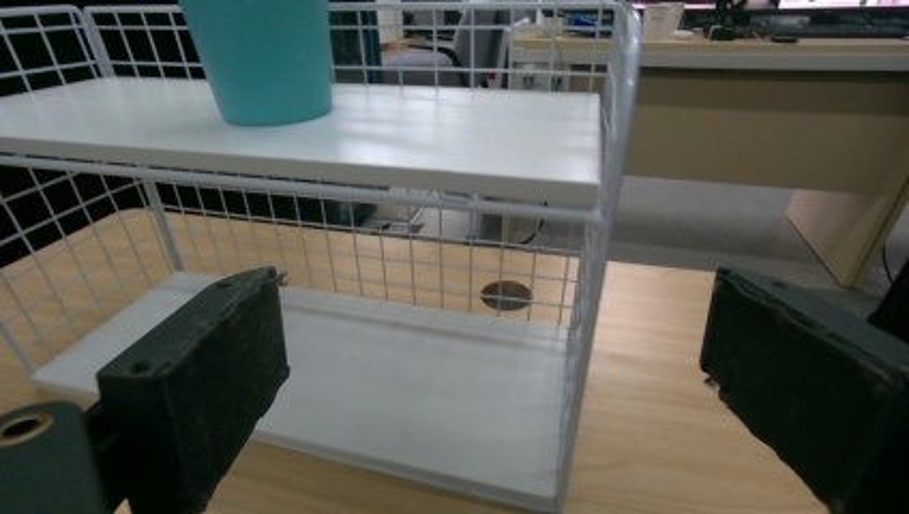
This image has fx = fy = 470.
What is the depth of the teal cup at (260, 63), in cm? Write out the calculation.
Physical size ≈ 6.1 cm
Opposite edges: (202, 63), (331, 63)
Size in pixels = 331 - 202 = 129 px
Distance = focal length · physical size / size in pixels = 470 · 6.1 / 129 = 22.2 cm
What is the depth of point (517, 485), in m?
0.27
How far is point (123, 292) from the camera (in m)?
0.47
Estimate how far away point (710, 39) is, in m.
1.38
